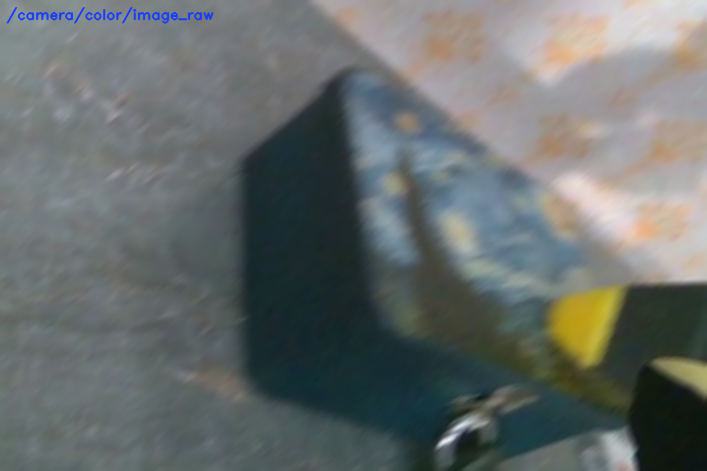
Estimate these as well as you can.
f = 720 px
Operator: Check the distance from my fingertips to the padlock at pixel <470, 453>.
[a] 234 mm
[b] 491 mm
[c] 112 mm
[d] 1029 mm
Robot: [a]
